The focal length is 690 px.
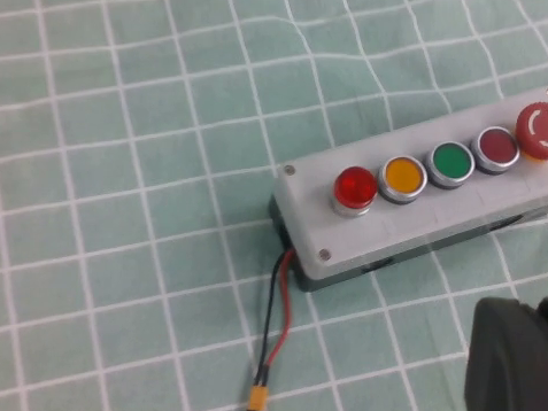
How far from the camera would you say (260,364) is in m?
0.45

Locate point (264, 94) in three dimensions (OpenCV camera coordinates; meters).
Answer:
(-0.007, -0.083, 0.521)

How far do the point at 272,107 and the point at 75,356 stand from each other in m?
0.22

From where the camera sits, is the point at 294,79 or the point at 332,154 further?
the point at 294,79

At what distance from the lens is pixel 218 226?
480mm

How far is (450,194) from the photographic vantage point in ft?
1.42

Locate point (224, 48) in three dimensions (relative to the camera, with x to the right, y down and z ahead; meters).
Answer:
(-0.038, -0.120, 0.532)

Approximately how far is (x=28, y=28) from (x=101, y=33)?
54mm

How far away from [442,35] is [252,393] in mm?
319

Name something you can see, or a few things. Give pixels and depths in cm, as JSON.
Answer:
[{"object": "box", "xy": [441, 214], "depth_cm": 42.9}]

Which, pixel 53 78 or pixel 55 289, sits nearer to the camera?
pixel 55 289

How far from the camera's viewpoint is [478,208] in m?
0.43

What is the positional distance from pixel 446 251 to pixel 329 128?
0.404 ft

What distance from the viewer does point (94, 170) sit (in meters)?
0.49

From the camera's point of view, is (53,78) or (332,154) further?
(53,78)

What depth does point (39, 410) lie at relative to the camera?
0.42 meters

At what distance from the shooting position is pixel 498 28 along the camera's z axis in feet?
1.87

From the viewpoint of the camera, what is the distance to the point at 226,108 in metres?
0.51
